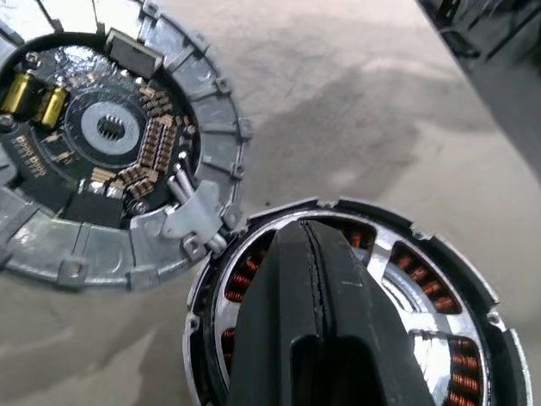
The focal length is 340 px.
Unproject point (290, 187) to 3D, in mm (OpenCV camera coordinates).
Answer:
(9, -7, 146)

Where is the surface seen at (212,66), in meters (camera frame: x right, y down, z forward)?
(-0.019, -0.043, 0.107)

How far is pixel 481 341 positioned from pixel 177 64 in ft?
0.395

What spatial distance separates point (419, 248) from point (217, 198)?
0.220ft

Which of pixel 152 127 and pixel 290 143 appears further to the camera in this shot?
pixel 290 143

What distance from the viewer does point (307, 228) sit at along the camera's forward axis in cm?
9.0

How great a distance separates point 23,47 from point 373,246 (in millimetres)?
110

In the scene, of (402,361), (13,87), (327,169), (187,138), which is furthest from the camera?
(327,169)

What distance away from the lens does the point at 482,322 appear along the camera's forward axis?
96 mm

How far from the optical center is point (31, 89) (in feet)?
0.264

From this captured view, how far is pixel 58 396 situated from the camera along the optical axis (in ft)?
0.268

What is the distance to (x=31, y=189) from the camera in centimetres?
7.9

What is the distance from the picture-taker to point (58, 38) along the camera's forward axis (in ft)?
0.277

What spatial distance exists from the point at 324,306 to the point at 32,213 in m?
0.067

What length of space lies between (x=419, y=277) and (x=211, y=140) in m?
0.077

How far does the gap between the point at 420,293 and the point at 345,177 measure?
65 mm

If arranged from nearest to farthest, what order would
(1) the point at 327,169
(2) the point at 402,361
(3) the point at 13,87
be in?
(2) the point at 402,361 < (3) the point at 13,87 < (1) the point at 327,169

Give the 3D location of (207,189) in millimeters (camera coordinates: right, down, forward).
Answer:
(-18, -4, 98)

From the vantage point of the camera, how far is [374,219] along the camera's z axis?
11.3 centimetres

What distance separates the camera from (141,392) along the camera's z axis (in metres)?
0.084

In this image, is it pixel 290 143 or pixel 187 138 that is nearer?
pixel 187 138

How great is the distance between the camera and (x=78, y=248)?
0.078m

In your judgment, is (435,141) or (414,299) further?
(435,141)
